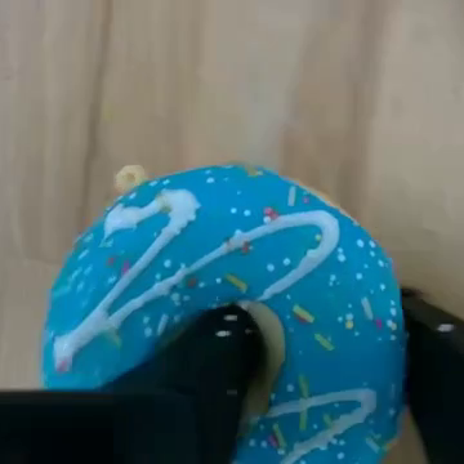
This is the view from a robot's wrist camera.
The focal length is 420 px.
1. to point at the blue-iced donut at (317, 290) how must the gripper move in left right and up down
0.1 in to the left, 0.6 in up
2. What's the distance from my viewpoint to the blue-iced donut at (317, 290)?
~3.3 in
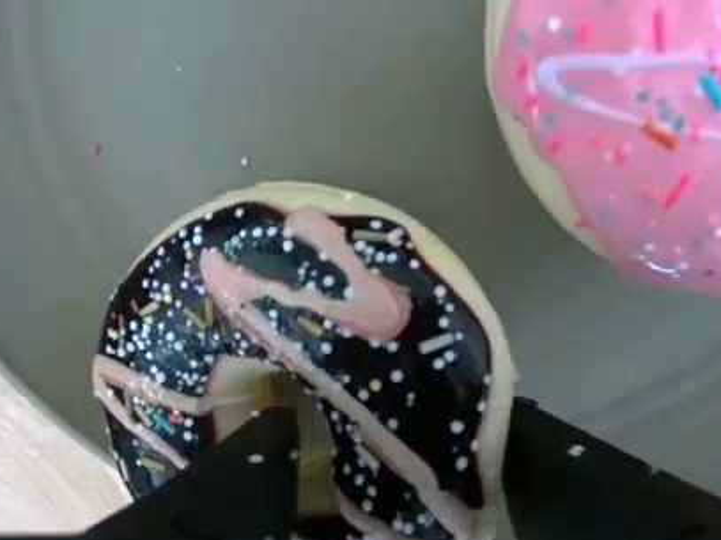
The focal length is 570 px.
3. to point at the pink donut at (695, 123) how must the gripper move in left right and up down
1.1 in to the right, 2.1 in up
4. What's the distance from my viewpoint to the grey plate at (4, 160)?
~4.4 in
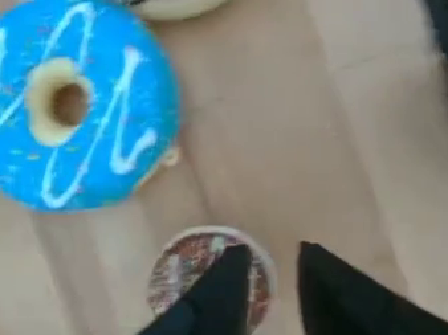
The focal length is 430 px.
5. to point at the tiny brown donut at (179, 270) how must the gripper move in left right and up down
1.2 in to the left, 1.8 in down
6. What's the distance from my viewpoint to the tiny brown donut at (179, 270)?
~7.3 in
